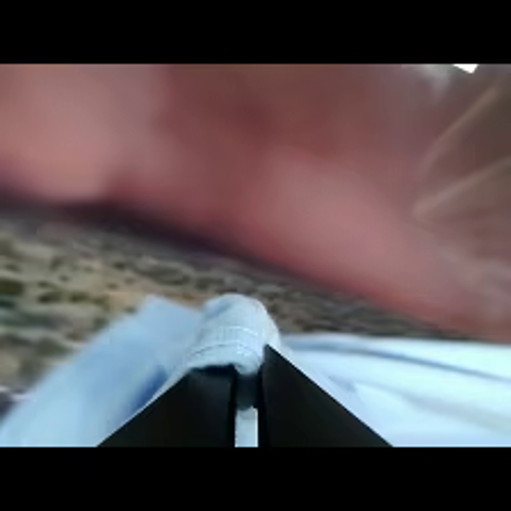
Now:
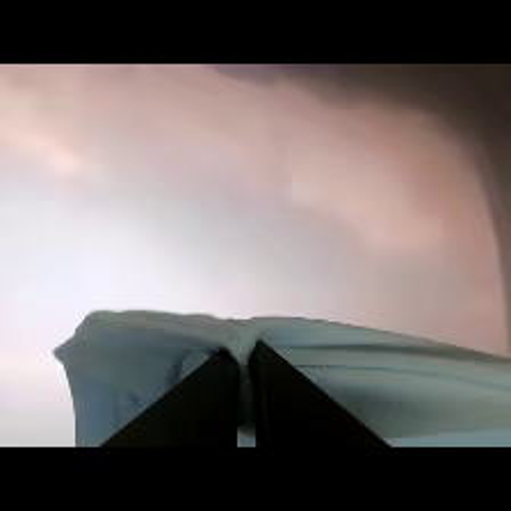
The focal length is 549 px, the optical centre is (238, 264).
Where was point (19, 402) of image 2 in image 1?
out of view
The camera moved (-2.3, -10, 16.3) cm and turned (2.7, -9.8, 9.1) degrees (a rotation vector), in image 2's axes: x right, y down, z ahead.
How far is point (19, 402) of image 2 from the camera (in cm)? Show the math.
In image 1: out of view, so can't triangulate
Depth ≈ 27.3 cm
